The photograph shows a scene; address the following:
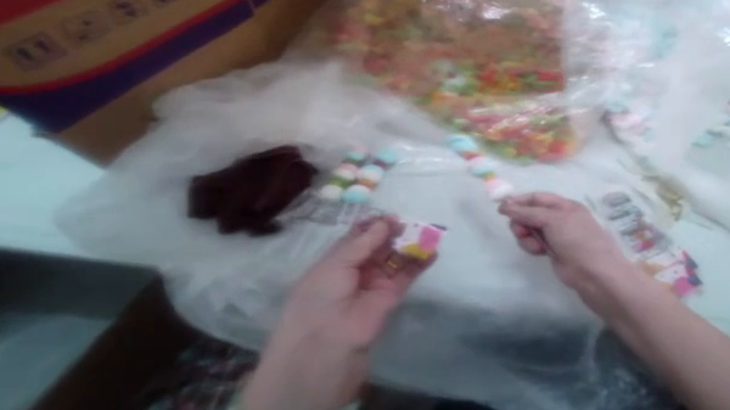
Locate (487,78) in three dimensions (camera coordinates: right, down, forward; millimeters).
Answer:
(175, -252, 552)

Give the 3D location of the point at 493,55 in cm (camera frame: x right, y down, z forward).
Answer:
(19.9, -32.7, 58.4)

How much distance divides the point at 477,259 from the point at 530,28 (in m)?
0.508

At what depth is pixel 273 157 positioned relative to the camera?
0.484 metres

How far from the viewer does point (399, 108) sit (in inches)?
20.55

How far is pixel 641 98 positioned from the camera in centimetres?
44.6

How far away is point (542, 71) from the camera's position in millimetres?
532

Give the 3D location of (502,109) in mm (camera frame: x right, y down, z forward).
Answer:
(180, -166, 502)

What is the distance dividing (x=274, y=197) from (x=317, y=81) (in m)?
0.201

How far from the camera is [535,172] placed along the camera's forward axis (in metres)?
0.478

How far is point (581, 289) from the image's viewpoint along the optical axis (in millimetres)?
314

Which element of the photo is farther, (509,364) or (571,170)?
(571,170)

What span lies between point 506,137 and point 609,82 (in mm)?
199

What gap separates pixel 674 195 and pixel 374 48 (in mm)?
537

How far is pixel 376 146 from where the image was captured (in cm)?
52.6

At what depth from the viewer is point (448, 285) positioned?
0.407 meters

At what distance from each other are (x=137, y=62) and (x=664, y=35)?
66.0 centimetres

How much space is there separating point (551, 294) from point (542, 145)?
0.781ft

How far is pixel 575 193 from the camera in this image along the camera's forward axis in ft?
1.472
